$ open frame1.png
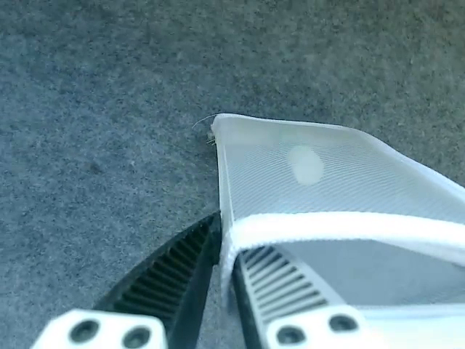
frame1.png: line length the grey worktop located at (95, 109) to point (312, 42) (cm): 21.9
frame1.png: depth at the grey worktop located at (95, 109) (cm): 30.7
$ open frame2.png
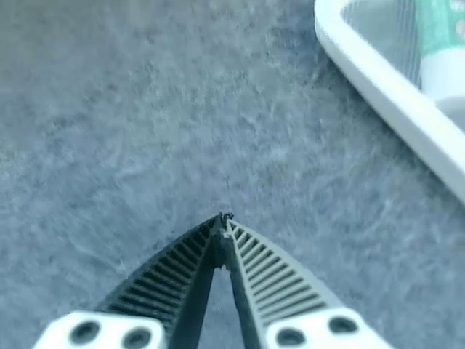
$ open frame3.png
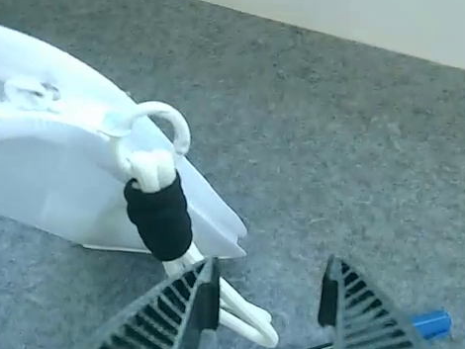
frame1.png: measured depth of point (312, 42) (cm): 32.5
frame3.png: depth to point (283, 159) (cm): 36.0
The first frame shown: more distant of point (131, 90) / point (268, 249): point (131, 90)
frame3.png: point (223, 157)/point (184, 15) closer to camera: point (223, 157)
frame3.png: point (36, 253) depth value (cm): 32.6
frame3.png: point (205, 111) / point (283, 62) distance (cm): 9.5
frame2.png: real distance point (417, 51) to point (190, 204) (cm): 13.5
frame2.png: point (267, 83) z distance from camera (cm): 17.5
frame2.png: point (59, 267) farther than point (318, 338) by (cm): 9.7
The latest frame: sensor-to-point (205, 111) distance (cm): 40.2
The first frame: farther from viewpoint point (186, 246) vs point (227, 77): point (227, 77)
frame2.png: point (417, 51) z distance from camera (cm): 16.3
